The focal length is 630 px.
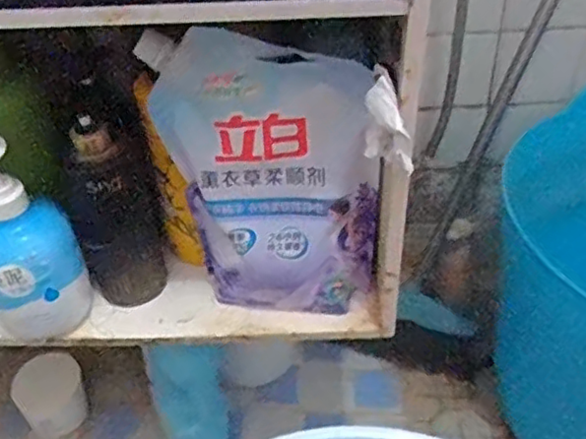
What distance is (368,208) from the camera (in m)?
0.525

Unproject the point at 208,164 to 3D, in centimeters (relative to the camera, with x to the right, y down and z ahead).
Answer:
(-6.8, -4.4, 50.6)

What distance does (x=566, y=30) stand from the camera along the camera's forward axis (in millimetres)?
862

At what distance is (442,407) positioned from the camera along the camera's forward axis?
0.940 m

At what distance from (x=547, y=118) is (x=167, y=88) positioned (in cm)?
60.2

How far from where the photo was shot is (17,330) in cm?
56.5

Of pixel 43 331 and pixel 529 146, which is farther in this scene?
pixel 529 146

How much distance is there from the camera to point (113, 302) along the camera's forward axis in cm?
60.3

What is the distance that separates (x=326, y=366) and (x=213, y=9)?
70.3cm

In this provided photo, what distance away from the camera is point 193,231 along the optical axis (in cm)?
58.9

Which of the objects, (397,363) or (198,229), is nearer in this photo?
(198,229)

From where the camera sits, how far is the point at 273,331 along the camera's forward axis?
1.862ft

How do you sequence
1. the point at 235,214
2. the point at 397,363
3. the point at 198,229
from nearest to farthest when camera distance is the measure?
the point at 235,214
the point at 198,229
the point at 397,363

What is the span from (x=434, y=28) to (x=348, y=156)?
419 mm

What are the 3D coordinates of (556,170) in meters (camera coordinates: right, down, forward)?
(0.366, -0.068, 0.899)

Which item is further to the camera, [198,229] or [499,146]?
[499,146]

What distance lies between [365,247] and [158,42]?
0.790 feet

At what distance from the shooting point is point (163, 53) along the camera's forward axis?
47.2 cm

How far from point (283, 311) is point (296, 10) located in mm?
297

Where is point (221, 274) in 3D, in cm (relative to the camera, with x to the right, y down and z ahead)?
(-6.6, 5.0, 57.5)

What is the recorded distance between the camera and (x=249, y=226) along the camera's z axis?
0.524 m

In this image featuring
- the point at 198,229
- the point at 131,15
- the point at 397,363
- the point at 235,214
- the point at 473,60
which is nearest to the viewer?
the point at 131,15

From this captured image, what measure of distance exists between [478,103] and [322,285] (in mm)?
472
